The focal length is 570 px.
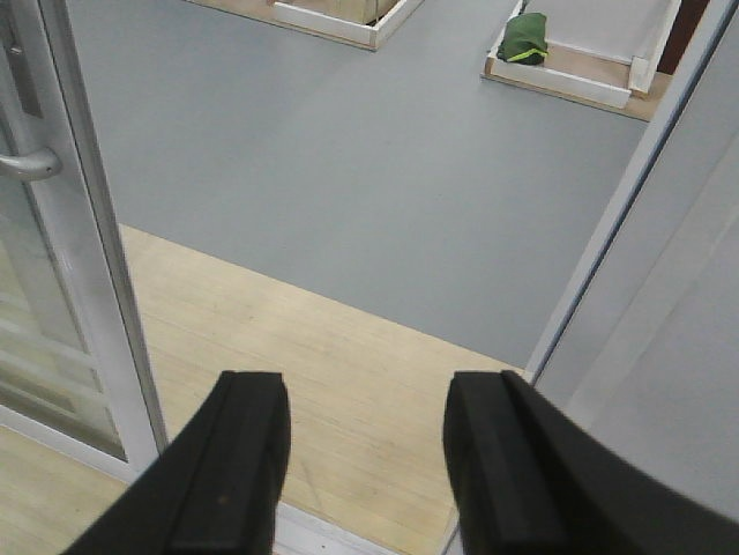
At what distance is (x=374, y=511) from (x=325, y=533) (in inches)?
4.06

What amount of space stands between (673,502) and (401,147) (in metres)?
2.11

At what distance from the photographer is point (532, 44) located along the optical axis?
2.58m

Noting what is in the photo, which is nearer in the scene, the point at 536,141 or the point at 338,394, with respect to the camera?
the point at 338,394

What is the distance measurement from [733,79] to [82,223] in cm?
61.5

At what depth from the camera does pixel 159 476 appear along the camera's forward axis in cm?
9.2

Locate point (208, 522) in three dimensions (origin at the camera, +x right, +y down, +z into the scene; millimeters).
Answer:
(-22, 36, 80)

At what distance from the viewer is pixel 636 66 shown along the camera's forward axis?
9.396 feet

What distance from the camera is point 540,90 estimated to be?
103.66 inches

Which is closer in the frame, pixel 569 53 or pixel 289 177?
pixel 289 177

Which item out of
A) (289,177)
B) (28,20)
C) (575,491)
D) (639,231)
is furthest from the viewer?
(289,177)

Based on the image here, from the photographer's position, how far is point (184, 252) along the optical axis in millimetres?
1559

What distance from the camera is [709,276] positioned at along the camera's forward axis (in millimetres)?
411

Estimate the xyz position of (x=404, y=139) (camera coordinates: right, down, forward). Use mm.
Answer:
(142, -466, 2175)

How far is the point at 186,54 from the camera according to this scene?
2.50m

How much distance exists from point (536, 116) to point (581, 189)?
1.689 ft

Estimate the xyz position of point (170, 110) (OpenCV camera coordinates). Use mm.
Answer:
(-736, -566, 2144)

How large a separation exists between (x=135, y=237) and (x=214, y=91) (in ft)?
3.01

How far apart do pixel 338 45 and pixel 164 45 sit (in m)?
0.79

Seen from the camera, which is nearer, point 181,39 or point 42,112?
point 42,112

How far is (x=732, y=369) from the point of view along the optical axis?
1.461 ft

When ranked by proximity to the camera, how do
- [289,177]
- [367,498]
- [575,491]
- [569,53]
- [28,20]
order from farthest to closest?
[569,53]
[289,177]
[367,498]
[28,20]
[575,491]

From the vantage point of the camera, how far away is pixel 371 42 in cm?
274.6
